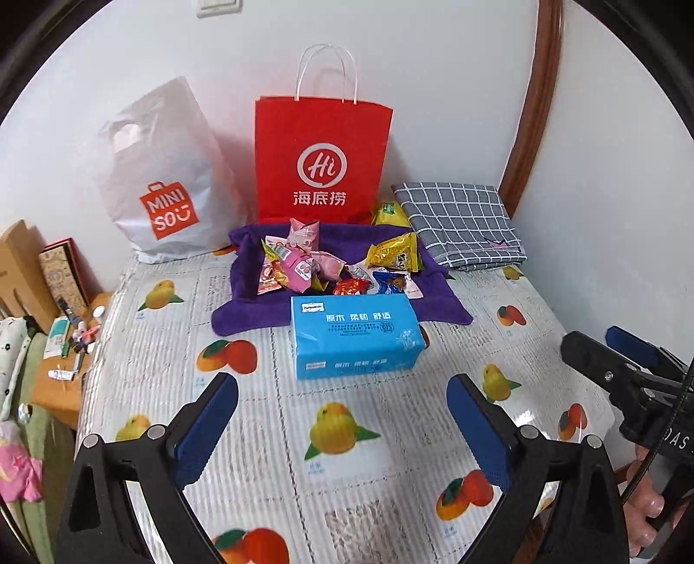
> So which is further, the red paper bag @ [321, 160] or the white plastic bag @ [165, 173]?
red paper bag
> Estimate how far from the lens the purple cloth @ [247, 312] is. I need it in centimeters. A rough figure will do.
33
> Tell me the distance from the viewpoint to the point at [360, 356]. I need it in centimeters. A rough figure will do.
30
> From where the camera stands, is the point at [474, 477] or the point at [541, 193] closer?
point at [474, 477]
